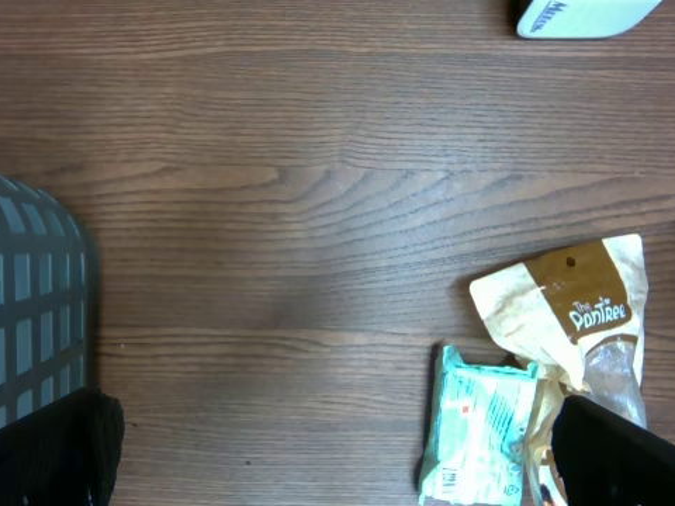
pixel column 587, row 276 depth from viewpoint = 32.3 cm
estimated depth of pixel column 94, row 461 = 9.0 cm
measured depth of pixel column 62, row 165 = 33.7 cm
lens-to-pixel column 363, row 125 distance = 34.6 cm
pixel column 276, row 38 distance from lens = 34.2 cm
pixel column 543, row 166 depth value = 35.3 cm
